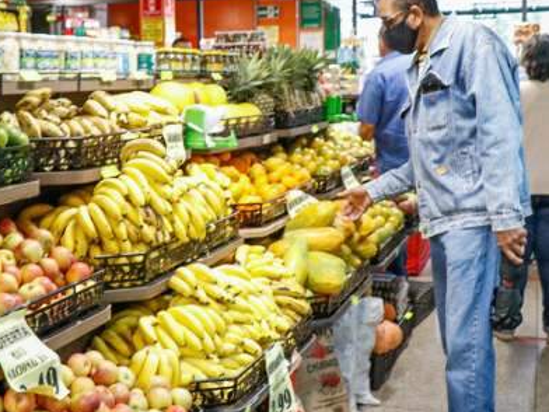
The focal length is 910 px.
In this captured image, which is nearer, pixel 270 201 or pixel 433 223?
pixel 433 223

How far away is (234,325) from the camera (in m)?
3.48

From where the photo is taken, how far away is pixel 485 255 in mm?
3553

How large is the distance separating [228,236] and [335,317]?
0.64 meters

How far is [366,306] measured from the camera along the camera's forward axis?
484 cm

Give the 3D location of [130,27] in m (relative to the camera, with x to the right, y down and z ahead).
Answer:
(-3.39, -4.22, 21.23)

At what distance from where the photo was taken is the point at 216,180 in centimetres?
452

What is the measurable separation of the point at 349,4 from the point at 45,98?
1675 centimetres

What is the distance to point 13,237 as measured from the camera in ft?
9.69

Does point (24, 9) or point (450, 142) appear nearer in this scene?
point (450, 142)

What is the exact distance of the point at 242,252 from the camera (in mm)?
4303

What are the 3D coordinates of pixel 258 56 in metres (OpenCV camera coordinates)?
(-0.11, -1.01, 6.13)

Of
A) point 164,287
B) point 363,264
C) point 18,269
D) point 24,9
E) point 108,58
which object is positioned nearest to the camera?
point 18,269

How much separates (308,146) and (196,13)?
582 inches

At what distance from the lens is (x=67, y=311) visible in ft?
9.13

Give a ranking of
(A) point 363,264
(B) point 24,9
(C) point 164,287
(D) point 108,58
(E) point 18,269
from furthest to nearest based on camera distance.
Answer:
(B) point 24,9 > (A) point 363,264 > (D) point 108,58 > (C) point 164,287 > (E) point 18,269

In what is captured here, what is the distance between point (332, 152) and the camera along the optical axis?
6.45 metres

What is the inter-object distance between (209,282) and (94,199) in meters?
0.57

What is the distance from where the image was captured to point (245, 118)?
4931 mm

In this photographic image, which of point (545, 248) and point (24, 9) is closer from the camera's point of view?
point (545, 248)

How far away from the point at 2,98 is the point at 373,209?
2822mm

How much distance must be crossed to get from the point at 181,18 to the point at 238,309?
17.8 m

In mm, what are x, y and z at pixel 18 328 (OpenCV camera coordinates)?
(-694, 334, 2439)
